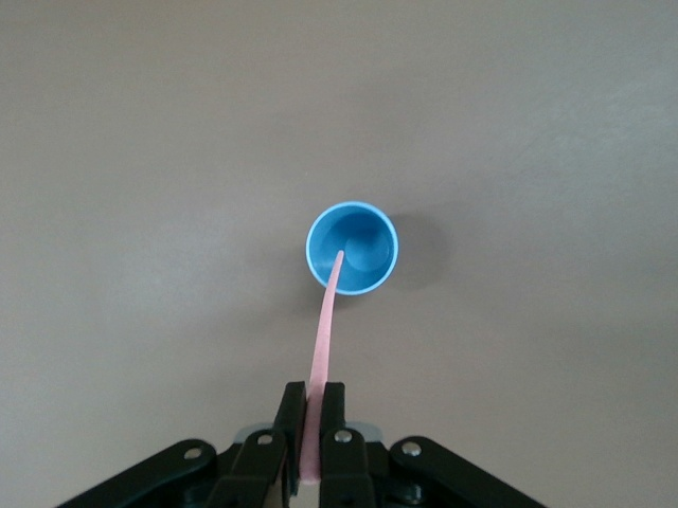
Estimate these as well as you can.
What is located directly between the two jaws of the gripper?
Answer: A long, thin pink object is between the two jaws of the gripper.
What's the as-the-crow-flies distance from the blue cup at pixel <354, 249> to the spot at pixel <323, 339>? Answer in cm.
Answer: 23.2
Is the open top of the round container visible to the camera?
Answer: Yes, it is visible.
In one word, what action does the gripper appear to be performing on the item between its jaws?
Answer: Holding
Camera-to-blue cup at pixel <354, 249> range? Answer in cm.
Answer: 42.2
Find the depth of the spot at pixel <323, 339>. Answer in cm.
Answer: 19.5
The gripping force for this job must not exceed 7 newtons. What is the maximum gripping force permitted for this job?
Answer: The maximum permitted gripping force is 7 newtons.
